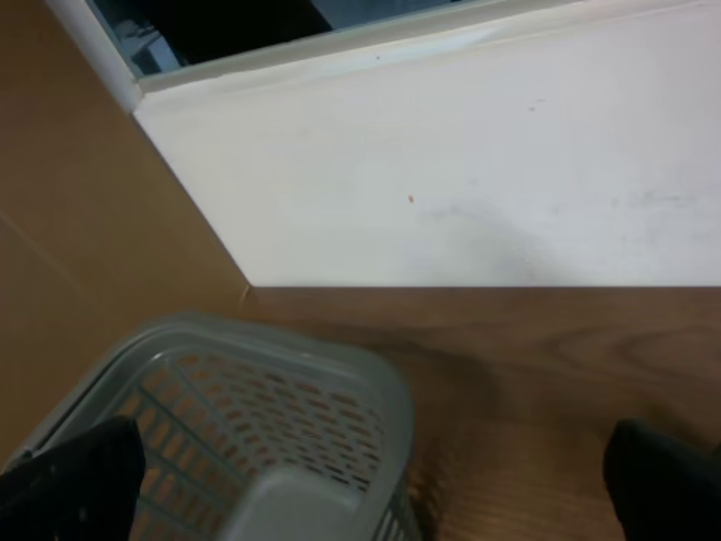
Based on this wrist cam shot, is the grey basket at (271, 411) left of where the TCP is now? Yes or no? Yes
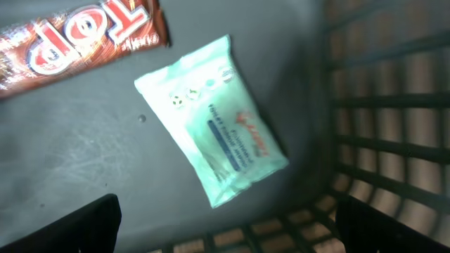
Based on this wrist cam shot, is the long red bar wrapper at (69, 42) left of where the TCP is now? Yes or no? Yes
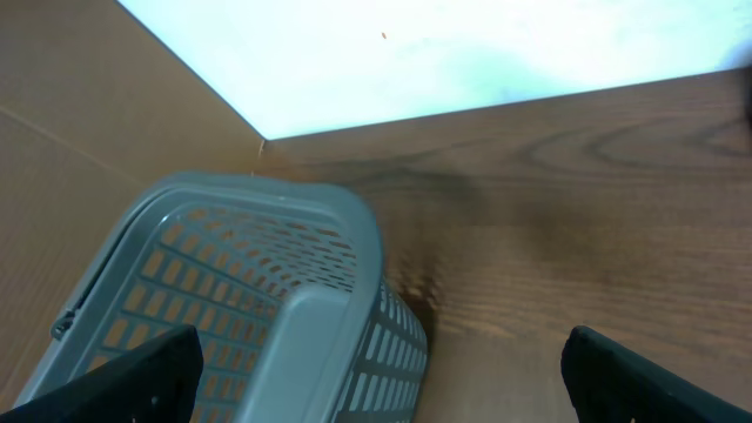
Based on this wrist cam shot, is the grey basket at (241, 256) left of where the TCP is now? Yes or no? Yes
